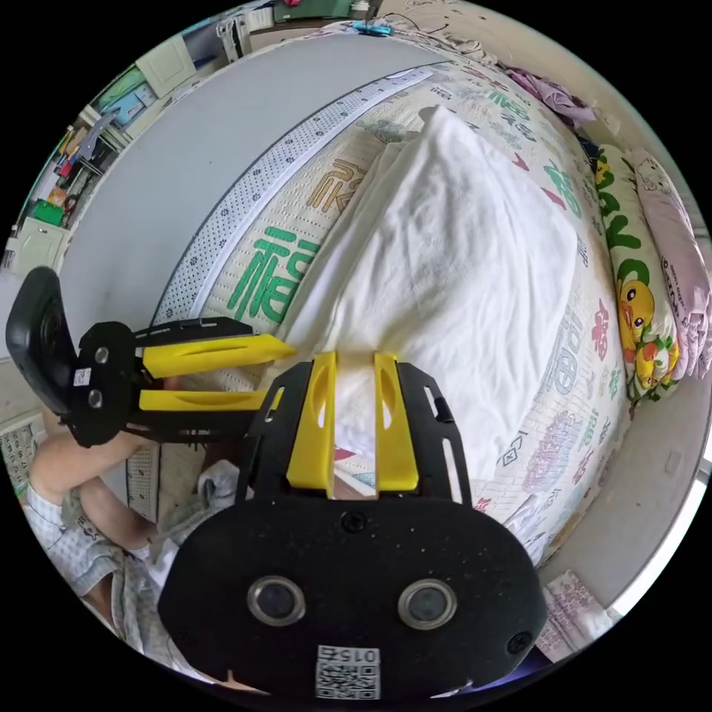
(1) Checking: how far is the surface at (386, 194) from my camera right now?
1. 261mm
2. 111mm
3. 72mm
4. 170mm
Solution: 4. 170mm
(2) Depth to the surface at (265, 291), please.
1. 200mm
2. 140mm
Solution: 1. 200mm
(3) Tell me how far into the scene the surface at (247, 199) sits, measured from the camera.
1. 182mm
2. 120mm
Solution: 1. 182mm
